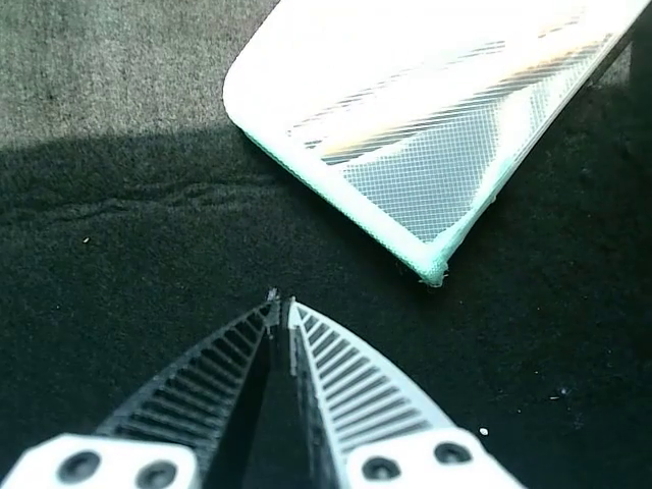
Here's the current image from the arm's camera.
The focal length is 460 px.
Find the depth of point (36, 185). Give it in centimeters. Roughly 24 cm
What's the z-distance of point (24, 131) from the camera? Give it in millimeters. Roughly 243 mm
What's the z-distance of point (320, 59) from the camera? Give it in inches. Roughly 9 in
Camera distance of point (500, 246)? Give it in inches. Roughly 8 in
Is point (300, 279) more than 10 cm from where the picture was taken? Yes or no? Yes
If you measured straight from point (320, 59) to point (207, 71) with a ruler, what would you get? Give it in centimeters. Roughly 6 cm
